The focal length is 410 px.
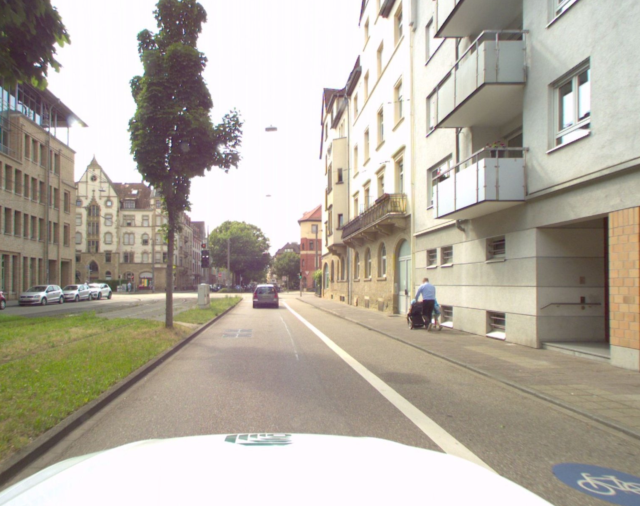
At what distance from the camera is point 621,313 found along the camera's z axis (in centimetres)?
830

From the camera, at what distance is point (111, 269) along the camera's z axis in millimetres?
72122

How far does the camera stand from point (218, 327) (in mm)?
14544

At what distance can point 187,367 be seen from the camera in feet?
23.5

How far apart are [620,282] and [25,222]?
37.3m

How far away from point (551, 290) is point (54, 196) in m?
39.9

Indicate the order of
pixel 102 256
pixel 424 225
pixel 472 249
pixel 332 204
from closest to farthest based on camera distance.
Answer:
pixel 472 249 < pixel 424 225 < pixel 332 204 < pixel 102 256

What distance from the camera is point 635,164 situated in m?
8.03

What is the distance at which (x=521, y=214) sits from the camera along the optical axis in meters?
11.2

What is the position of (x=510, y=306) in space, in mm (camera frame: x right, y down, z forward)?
(4776, 1414, 11533)

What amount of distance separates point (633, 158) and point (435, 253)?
8488 millimetres

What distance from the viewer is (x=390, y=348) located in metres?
10.4

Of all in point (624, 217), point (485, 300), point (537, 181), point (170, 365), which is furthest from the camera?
point (485, 300)

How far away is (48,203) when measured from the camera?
112 ft

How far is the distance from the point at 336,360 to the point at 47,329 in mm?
9308

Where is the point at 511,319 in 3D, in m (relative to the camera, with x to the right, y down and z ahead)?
(4.76, 1.74, 11.45)

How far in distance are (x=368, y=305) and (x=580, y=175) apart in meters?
17.2

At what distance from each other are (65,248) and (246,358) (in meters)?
37.0

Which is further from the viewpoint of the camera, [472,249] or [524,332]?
[472,249]

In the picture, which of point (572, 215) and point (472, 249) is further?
point (472, 249)

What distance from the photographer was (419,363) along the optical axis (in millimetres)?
8395

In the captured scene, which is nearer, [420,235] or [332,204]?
[420,235]

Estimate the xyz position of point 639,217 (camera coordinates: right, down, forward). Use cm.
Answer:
(535, -55, 813)
